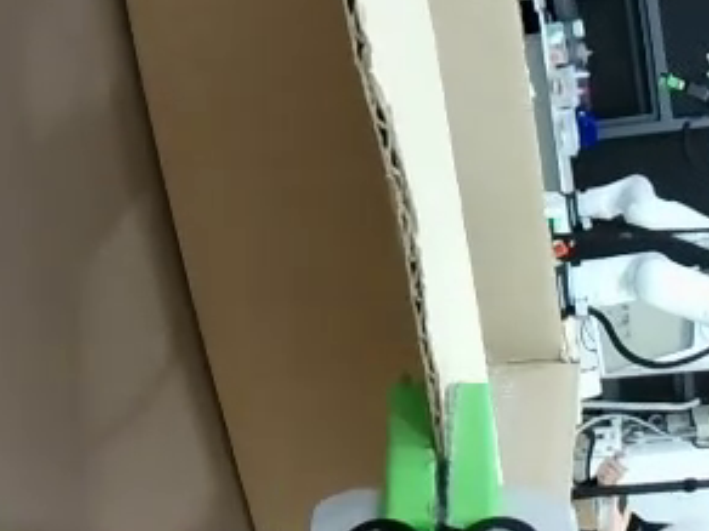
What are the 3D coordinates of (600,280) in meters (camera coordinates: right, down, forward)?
(0.585, 0.039, 2.041)

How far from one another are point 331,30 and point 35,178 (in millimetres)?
87

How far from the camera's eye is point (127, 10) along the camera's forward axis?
0.250 m

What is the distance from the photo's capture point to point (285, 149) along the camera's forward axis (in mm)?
243

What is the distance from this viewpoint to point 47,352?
217 mm

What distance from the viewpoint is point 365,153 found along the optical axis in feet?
0.765

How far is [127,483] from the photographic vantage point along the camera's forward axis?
0.805ft

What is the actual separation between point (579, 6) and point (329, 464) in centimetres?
467.5

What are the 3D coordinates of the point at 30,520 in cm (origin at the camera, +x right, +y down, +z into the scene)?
(-8.1, 6.4, 20.3)

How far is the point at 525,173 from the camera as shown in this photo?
0.506 metres

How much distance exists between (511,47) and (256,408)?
292 mm

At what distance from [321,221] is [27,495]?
0.109 metres

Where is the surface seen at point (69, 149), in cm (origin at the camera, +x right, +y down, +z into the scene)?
(-7.9, -3.1, 23.3)

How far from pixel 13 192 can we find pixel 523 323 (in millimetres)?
378

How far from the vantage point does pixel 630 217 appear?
2.665 metres

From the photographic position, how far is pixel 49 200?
223 mm

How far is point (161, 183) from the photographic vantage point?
10.79 inches

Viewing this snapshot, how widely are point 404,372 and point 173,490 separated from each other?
0.276 ft
